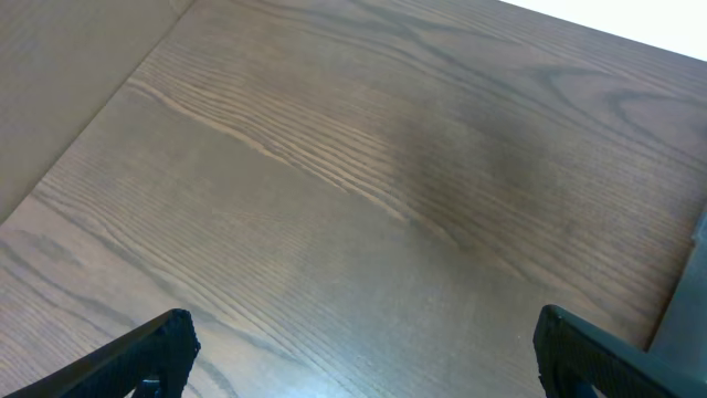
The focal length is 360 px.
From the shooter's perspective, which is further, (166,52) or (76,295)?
(166,52)

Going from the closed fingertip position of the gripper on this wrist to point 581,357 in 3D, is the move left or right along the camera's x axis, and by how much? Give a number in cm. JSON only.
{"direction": "right", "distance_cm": 4.7}

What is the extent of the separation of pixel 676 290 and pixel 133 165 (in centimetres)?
63.3

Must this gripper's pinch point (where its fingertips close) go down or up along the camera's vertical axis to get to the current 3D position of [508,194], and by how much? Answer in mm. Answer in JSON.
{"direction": "up", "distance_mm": 40}

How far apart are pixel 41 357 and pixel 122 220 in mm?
166

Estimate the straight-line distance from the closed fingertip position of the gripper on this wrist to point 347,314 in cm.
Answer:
29.4

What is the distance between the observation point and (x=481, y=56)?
18.57 inches

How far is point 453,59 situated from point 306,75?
19.8 cm

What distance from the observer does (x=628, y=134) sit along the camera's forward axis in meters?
0.416

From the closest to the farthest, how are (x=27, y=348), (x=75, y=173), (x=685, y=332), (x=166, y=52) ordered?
(x=685, y=332) → (x=27, y=348) → (x=75, y=173) → (x=166, y=52)

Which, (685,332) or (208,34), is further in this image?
(208,34)

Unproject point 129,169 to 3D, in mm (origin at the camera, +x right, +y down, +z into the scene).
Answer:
(-294, -38, 462)

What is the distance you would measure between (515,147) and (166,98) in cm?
46.5

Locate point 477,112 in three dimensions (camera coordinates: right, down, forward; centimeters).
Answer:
(15.1, -10.8, 44.4)

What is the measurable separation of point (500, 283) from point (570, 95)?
0.254m

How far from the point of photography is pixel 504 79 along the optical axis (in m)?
0.457

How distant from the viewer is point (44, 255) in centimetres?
43.2

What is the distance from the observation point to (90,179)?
463 mm

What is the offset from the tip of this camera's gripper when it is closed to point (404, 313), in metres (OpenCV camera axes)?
(0.051, 0.084, 0.276)

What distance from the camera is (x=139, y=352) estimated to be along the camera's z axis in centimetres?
7.6

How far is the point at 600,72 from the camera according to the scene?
1.469 feet

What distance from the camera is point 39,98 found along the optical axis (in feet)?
1.434

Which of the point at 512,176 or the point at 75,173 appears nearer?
the point at 512,176

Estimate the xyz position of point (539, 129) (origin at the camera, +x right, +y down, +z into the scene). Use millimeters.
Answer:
(220, -83, 428)

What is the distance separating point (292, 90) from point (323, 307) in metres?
0.285

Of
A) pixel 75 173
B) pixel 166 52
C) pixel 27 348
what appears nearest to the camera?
pixel 27 348

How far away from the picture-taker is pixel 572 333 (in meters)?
0.078
